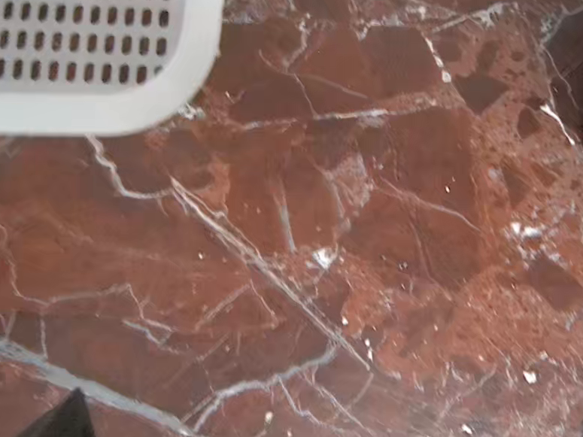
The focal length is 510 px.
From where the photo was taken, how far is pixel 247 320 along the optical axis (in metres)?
0.279

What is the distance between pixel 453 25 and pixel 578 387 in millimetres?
200

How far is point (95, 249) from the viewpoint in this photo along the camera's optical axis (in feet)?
0.930

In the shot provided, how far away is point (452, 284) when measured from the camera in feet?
0.907

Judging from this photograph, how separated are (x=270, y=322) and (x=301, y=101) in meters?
0.114

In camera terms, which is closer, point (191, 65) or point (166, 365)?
point (191, 65)

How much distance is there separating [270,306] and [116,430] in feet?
0.307

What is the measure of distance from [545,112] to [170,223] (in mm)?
221

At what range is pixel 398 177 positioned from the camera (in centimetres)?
28.1

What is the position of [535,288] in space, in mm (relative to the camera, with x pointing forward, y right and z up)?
(275, 134, -35)

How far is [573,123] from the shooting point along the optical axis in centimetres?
28.0

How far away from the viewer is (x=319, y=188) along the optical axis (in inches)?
11.10

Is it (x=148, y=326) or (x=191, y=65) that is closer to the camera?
(x=191, y=65)

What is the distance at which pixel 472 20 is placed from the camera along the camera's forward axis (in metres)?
0.285

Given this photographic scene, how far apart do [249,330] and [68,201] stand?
0.117 m

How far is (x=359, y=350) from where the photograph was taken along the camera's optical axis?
0.276 metres

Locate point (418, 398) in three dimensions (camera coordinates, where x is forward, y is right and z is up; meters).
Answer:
(0.274, 0.067, -0.086)

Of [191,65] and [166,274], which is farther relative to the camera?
[166,274]

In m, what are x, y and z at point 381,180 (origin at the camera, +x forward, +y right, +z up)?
(0.281, 0.051, 0.021)

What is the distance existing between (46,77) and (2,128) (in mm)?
117

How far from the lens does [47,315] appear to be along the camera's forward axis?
11.12 inches
